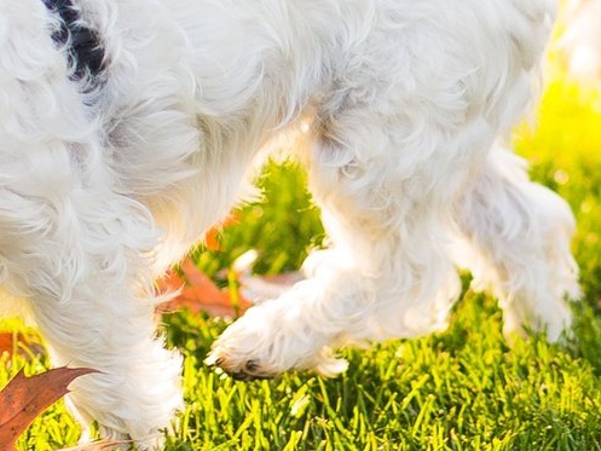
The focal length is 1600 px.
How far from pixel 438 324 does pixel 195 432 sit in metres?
0.83

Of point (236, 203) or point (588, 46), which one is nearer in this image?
point (236, 203)

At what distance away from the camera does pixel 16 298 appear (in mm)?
3110

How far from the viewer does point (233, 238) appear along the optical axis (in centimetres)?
443

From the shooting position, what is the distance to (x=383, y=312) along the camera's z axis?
3662 mm

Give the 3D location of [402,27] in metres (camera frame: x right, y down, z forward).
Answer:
(0.22, -0.43, 3.44)

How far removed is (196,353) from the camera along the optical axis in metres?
3.84

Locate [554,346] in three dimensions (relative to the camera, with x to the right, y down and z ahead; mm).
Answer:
(605, 286, 3843)

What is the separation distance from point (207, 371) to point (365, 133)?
65 centimetres

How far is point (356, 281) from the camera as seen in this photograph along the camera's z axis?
11.9 ft

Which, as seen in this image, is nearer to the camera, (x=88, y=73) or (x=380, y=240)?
(x=88, y=73)

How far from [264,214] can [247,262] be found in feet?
1.21

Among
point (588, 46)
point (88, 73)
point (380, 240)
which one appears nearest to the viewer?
point (88, 73)

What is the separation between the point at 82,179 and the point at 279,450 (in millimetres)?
731

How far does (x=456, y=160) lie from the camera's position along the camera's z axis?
3.65 metres

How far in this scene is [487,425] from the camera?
3.44m

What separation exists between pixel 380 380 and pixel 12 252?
1066 millimetres

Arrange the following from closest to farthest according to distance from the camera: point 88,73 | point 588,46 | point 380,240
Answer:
point 88,73
point 380,240
point 588,46

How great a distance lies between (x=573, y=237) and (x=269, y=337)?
122cm

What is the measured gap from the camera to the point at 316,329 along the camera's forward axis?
3589 millimetres

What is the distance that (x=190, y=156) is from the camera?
3.28 metres

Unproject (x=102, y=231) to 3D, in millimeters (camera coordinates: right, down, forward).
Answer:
(-380, 11, 3074)
